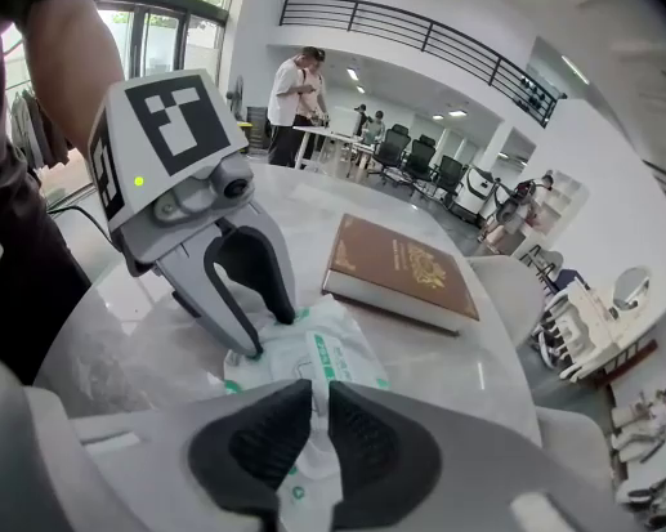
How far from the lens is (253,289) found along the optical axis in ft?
0.597

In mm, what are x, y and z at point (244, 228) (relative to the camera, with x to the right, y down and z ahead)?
(-71, -31, 145)

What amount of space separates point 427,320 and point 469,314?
2.35 inches

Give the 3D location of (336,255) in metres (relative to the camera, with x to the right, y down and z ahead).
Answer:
(0.005, -0.013, 0.236)

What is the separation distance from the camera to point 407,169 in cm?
375.4

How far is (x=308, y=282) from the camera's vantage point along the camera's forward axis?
26.1 cm

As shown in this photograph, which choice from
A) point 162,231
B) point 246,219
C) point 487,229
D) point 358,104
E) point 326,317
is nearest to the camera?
point 162,231

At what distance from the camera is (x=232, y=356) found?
136mm

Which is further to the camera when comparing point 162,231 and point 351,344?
point 351,344

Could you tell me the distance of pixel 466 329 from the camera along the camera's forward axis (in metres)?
0.282

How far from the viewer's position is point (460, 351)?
0.802 feet

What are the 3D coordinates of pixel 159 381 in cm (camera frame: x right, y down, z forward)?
(-15.6, 10.1, 11.7)

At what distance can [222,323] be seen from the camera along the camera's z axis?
11.3 cm

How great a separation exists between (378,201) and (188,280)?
0.579 m

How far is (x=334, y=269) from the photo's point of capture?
221 millimetres

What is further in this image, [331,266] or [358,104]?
[358,104]

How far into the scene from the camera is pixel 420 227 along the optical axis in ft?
1.766

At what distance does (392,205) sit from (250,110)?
4.315 meters

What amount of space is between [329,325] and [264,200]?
339mm

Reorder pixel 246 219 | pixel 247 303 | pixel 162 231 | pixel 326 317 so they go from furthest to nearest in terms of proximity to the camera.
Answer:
1. pixel 247 303
2. pixel 326 317
3. pixel 246 219
4. pixel 162 231

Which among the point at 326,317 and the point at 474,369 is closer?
the point at 326,317

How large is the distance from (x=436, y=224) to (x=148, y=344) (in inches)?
29.00

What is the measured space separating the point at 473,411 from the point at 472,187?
183.28 inches
